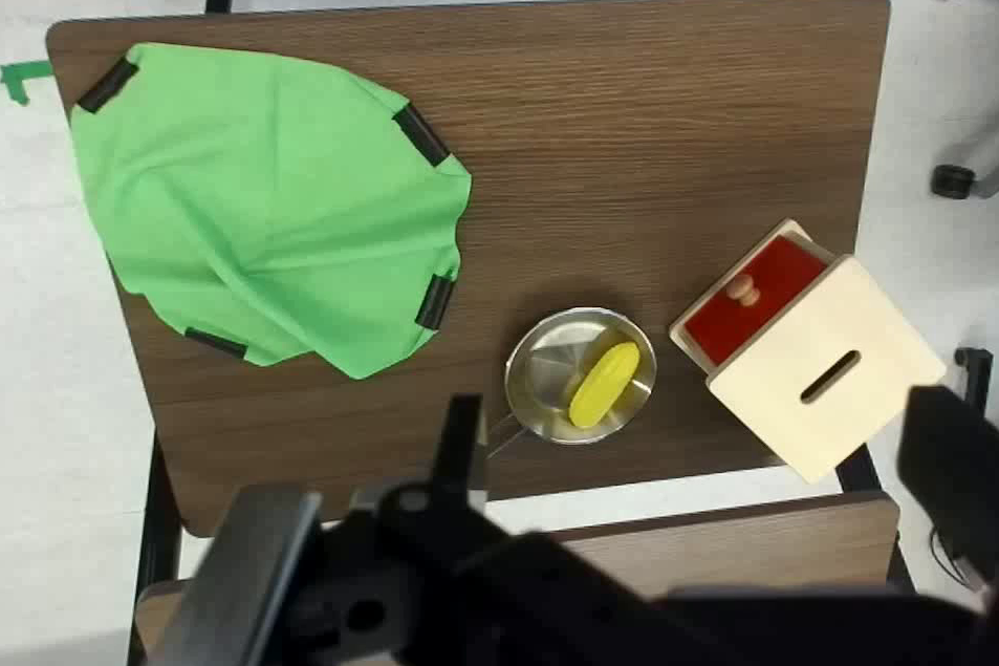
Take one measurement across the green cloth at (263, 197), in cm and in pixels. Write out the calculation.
Real size ≈ 23.1 cm
Edges: (244, 343), (283, 56)
Size in pixels = √((283 − 244)² + (343 − 56)²) = 290 px
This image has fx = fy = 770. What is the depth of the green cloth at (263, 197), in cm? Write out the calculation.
Distance from the camera = focal length × real size ÷ size in pixels = 770 × 23.1 ÷ 290 = 61.3 cm
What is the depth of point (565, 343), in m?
0.70
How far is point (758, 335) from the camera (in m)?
0.61
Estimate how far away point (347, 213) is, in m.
0.62
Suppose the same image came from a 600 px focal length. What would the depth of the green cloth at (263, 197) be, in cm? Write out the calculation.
Distance from the camera = focal length × real size ÷ size in pixels = 600 × 23.1 ÷ 290 = 47.8 cm
